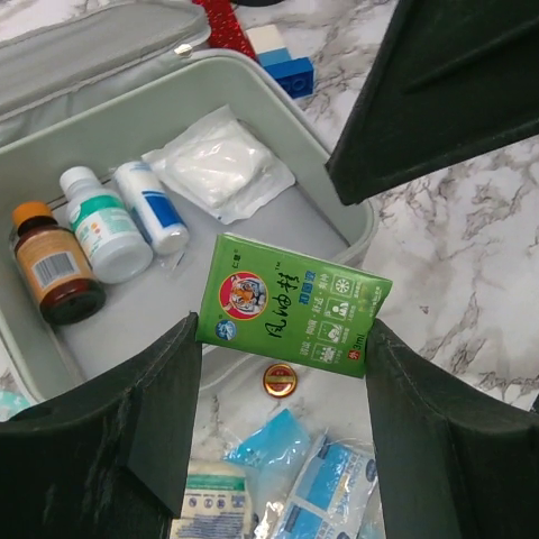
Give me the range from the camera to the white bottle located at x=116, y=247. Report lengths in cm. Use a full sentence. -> The white bottle located at x=116, y=247 lies at roughly 32.3 cm from the camera.
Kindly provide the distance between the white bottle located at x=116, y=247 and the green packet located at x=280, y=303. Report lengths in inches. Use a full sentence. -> The white bottle located at x=116, y=247 and the green packet located at x=280, y=303 sit about 9.1 in from each other.
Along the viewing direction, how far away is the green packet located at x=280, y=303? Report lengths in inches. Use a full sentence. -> The green packet located at x=280, y=303 appears at a camera distance of 5.3 in.
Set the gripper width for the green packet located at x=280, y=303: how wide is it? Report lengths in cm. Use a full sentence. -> A gripper closing on the green packet located at x=280, y=303 needs an opening of about 3.3 cm.
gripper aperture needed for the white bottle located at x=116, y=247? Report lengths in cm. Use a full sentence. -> To fit around the white bottle located at x=116, y=247, the fingers should spread 4.2 cm.
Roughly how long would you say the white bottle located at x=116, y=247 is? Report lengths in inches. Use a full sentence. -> At its longest, the white bottle located at x=116, y=247 measures roughly 4.1 in.
